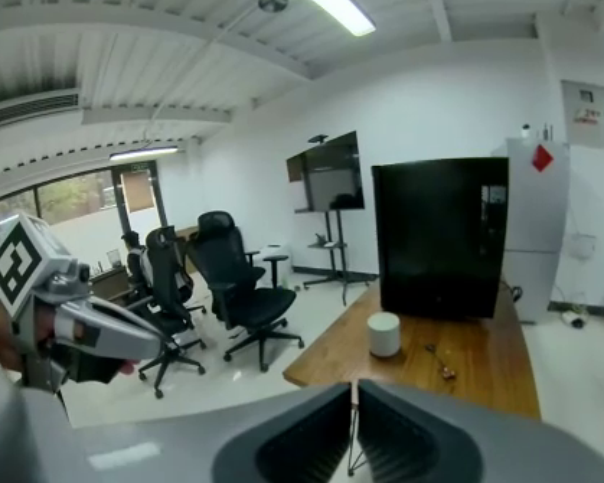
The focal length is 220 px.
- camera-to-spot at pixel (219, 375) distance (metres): 1.48
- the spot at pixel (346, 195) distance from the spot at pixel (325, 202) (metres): 0.37
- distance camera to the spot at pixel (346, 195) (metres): 2.08
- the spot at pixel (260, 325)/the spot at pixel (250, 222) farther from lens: spot at pixel (250, 222)
